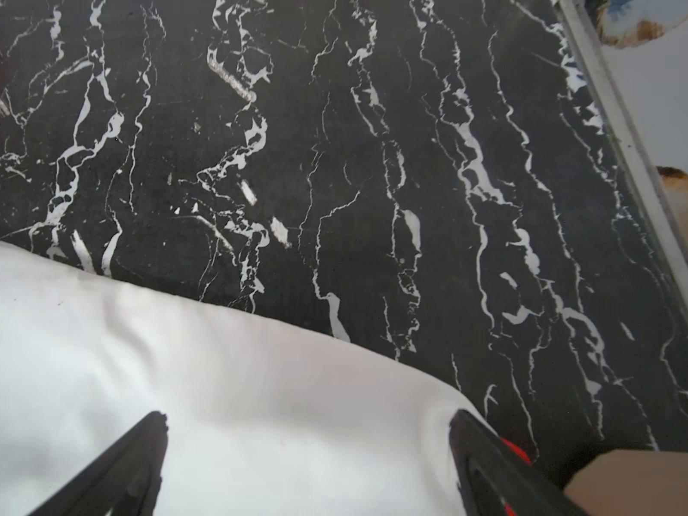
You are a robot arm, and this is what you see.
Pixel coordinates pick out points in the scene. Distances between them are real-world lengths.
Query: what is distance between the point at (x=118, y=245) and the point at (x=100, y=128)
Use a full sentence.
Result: From the point at (x=118, y=245) to the point at (x=100, y=128) it is 9.2 cm.
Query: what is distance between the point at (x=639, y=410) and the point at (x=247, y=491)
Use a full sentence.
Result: From the point at (x=639, y=410) to the point at (x=247, y=491) it is 21.3 cm.
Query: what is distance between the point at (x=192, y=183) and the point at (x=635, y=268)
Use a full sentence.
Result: From the point at (x=192, y=183) to the point at (x=635, y=268) it is 29.0 cm.
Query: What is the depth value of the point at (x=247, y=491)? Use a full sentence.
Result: Measured from the camera, the point at (x=247, y=491) is 13.3 cm away.
